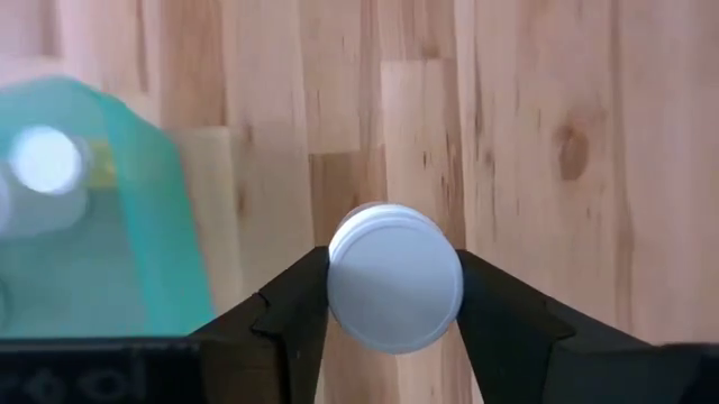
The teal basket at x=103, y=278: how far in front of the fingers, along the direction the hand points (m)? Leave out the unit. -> 0.088
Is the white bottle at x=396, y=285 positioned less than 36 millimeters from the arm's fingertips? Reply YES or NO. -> YES.
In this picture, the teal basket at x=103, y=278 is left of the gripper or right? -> left
